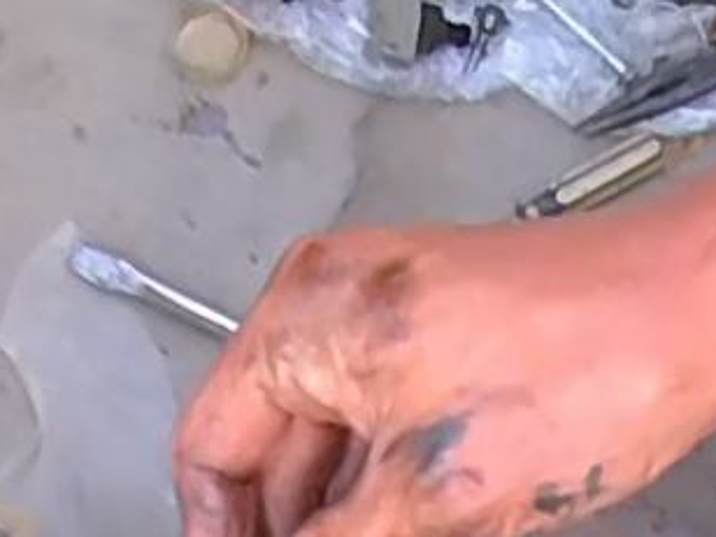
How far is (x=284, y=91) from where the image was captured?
0.709 m

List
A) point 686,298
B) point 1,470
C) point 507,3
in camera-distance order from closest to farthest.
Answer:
point 686,298 < point 1,470 < point 507,3

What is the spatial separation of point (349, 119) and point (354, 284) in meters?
0.436

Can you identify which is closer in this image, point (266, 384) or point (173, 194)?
point (266, 384)

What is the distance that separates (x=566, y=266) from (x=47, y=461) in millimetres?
439

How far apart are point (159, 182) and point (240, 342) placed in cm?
40.9

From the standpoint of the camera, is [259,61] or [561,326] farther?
[259,61]

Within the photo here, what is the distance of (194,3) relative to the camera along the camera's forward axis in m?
0.703

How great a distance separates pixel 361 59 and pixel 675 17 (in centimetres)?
16.8

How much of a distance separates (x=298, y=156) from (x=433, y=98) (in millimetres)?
75

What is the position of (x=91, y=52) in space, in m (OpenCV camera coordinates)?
(-0.134, -0.109, 0.708)

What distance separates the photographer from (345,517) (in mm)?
300

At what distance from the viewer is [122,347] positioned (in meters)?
0.687

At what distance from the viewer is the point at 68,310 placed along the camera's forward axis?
685mm

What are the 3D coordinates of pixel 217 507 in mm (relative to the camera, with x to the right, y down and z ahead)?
(-31, 53, 310)

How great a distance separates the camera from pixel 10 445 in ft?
2.180

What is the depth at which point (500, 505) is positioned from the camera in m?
0.280

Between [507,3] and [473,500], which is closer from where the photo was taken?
[473,500]

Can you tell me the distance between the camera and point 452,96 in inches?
28.21

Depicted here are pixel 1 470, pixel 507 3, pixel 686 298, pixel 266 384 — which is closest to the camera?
pixel 686 298

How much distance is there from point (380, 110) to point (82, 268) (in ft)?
0.557

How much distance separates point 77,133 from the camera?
2.291ft

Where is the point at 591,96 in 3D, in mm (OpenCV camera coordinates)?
(120, -88, 719)
